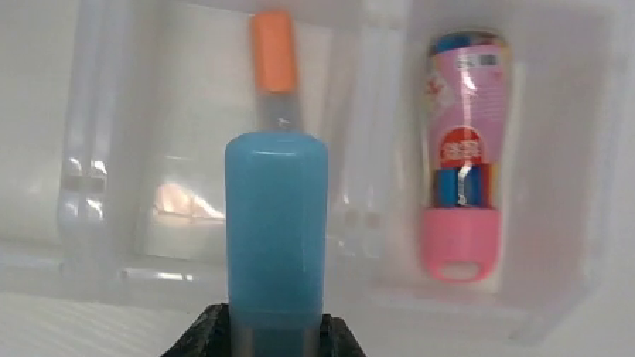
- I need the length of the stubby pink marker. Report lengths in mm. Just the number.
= 131
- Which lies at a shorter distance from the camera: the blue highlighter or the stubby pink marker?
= blue highlighter
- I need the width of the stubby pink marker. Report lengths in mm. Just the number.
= 38
